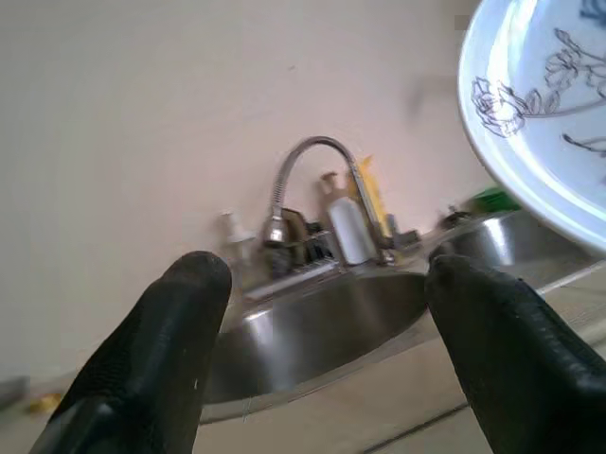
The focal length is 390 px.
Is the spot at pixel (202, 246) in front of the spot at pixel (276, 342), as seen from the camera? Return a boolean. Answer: false
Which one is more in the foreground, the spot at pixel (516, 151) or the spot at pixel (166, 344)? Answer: the spot at pixel (166, 344)
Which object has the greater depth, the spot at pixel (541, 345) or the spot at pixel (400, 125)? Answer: the spot at pixel (400, 125)
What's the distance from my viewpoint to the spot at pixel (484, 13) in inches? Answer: 7.4 inches
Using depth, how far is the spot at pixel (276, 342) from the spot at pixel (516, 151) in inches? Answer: 21.6 inches
